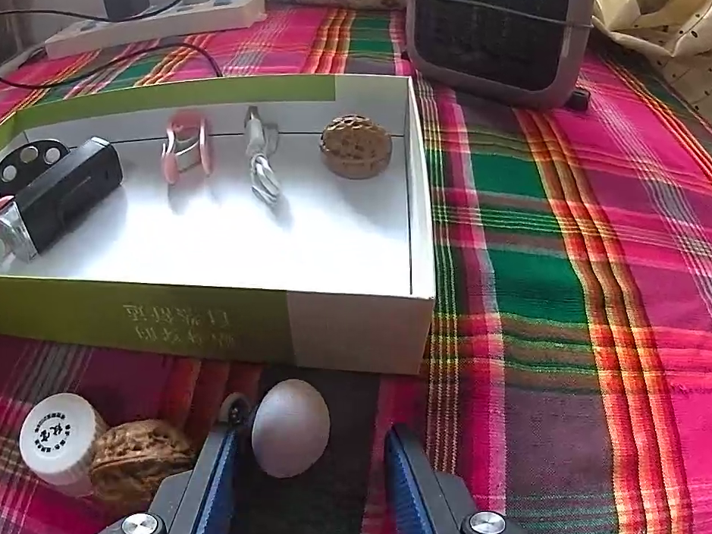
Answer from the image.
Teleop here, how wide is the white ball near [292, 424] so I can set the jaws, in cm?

To grasp the white ball near [292, 424], the gripper must open about 1.9 centimetres.

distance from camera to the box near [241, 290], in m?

In this image, the depth of the box near [241, 290] is roughly 0.119 metres.

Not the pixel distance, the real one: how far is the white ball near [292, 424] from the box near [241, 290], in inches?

The estimated distance from the box near [241, 290] to the white ball near [292, 424] is 1.4 inches.

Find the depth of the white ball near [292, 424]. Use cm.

Seen from the camera, the white ball near [292, 424] lies at a depth of 11.1 centimetres.

